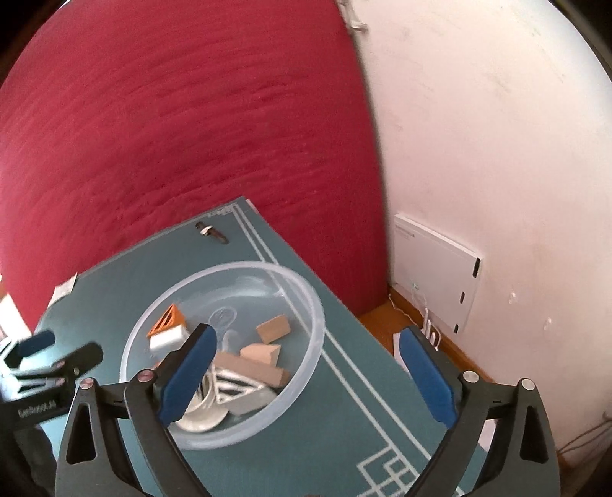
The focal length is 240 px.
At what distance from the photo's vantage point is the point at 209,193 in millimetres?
622

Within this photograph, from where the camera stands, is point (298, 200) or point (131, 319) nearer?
point (131, 319)

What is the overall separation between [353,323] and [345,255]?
680mm

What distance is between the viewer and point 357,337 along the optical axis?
8.19 inches

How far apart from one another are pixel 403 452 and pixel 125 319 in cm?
40.4

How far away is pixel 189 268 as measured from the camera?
38.0 cm

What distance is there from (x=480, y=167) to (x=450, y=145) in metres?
0.11

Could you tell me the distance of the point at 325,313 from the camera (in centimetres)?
24.1

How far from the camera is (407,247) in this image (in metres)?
0.84

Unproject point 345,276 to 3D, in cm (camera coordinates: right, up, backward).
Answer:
(15.2, -6.6, -93.2)

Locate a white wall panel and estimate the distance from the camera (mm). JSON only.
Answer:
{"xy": [436, 273], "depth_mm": 728}

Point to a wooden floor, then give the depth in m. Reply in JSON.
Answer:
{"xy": [386, 319], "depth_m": 1.038}

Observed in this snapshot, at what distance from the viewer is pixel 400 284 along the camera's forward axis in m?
0.98

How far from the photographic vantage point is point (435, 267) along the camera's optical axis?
721 millimetres

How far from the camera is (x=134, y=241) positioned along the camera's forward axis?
0.58 m

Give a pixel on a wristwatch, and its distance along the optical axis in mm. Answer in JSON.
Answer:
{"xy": [211, 232], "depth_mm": 465}

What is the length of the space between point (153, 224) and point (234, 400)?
631 mm

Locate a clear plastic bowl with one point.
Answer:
(306, 294)

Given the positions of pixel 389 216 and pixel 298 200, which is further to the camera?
pixel 389 216

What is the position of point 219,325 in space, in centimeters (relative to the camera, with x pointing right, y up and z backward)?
(-10.0, -7.5, -25.1)

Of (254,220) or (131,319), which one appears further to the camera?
(254,220)
